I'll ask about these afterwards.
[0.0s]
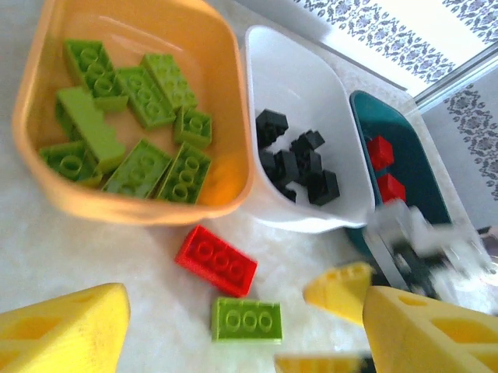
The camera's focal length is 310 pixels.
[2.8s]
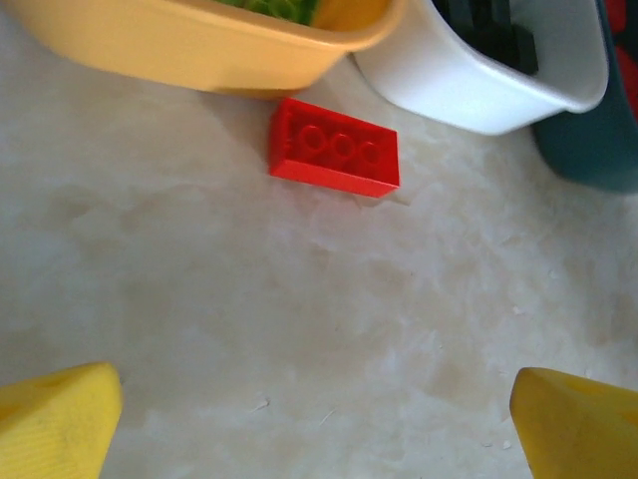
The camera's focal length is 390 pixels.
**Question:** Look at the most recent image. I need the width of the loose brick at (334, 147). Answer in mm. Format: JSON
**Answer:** {"estimate_mm": 36}

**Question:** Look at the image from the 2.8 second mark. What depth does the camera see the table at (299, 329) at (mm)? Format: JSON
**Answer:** {"estimate_mm": 181}

